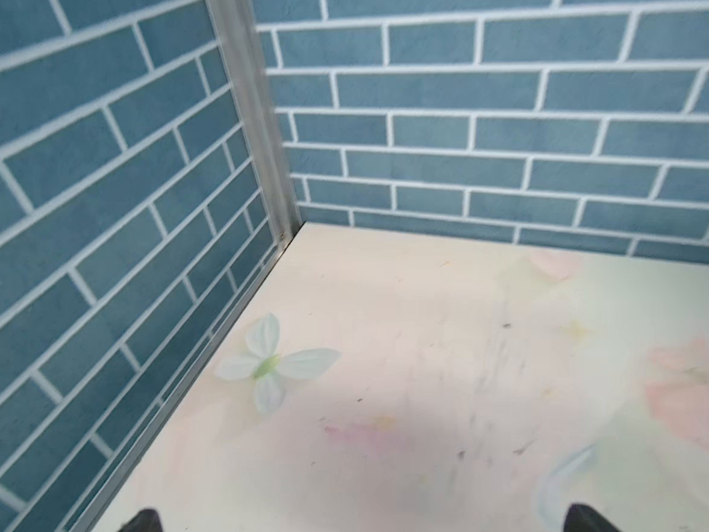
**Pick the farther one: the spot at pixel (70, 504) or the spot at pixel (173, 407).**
spot at pixel (173, 407)

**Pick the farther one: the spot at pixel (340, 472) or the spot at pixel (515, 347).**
spot at pixel (515, 347)

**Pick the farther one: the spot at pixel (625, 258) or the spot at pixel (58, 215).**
spot at pixel (625, 258)

